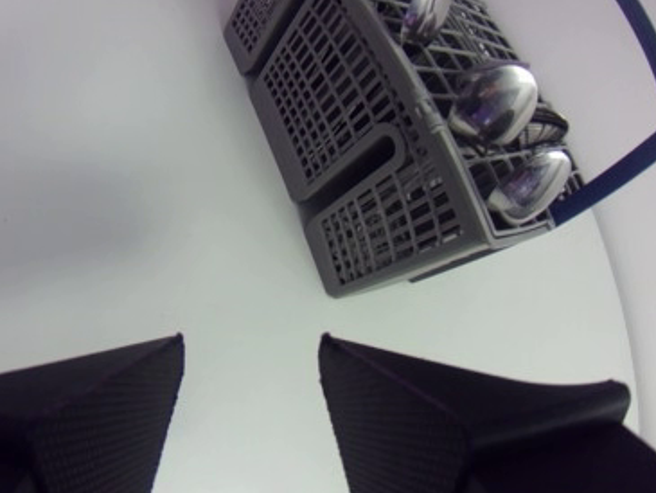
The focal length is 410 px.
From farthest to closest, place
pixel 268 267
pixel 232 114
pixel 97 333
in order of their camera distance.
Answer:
pixel 232 114 > pixel 268 267 > pixel 97 333

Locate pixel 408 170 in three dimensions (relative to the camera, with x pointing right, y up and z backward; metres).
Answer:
(0.036, 0.033, -0.177)

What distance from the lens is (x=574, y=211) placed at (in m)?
0.175

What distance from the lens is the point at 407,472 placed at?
0.211 ft

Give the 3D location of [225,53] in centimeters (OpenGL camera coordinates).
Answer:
(-7.0, 14.0, -26.6)

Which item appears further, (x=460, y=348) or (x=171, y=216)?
(x=460, y=348)

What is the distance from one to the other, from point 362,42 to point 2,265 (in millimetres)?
205

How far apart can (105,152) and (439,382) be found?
0.679 ft

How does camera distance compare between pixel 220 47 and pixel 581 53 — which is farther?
pixel 581 53

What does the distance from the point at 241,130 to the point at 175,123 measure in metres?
0.044

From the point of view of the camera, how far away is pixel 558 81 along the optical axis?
1.805 ft

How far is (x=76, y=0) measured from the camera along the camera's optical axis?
0.213 meters

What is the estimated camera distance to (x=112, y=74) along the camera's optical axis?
0.214 metres

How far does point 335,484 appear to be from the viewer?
20.9cm

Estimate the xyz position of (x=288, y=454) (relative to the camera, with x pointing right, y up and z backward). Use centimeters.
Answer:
(-1.8, -11.3, -20.2)

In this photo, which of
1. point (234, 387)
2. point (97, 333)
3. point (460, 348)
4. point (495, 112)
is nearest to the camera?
point (495, 112)

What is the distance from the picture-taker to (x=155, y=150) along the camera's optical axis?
215mm

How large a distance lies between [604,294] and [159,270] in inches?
22.81

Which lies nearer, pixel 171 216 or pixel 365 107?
pixel 365 107

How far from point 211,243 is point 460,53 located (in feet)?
0.556

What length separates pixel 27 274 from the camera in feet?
0.520

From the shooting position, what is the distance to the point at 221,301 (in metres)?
0.209

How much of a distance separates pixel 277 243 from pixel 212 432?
0.113 m
